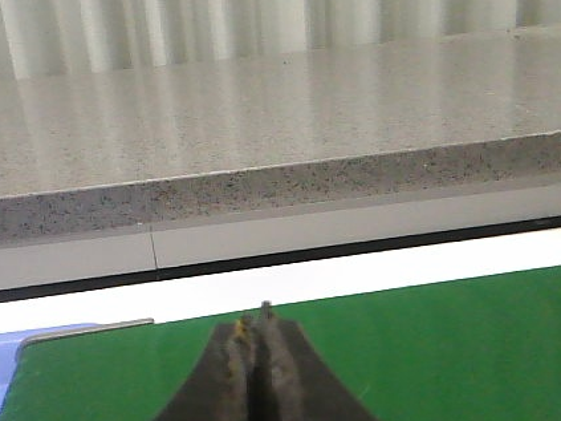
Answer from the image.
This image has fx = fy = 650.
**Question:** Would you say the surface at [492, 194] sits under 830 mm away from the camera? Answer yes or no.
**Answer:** Yes

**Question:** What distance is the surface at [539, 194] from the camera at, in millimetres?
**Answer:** Approximately 595 mm

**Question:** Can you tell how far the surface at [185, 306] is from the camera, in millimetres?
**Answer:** Approximately 528 mm

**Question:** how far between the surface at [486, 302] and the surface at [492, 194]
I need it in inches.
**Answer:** Approximately 8.7 in

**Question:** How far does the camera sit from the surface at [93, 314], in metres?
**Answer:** Approximately 0.521 m

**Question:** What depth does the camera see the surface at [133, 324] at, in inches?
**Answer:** Approximately 14.9 in

